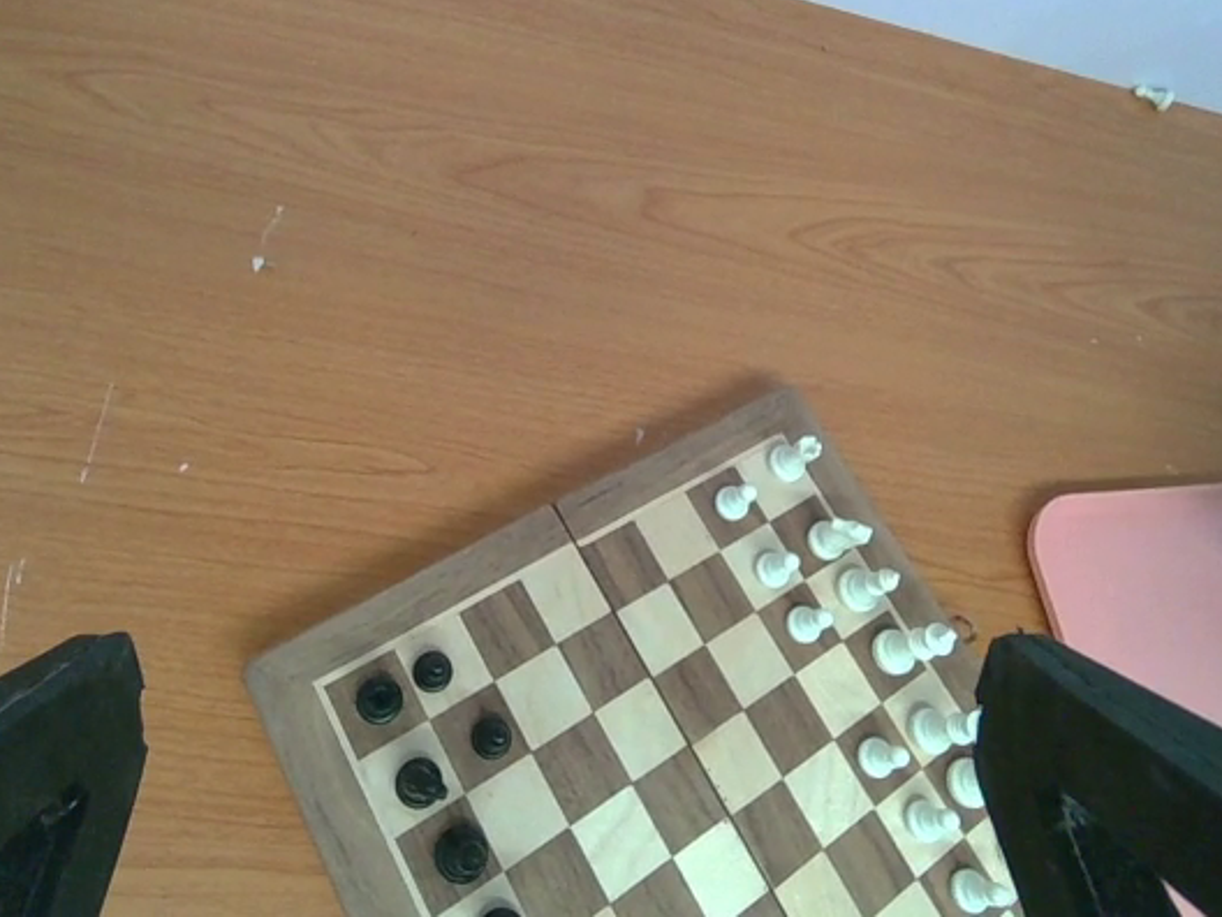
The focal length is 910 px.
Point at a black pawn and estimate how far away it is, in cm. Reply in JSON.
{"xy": [461, 853], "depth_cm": 31.9}
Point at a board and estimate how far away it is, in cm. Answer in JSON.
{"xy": [679, 776], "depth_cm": 36.3}
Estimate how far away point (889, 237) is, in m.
0.543
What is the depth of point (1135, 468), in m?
0.514
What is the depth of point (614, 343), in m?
0.469
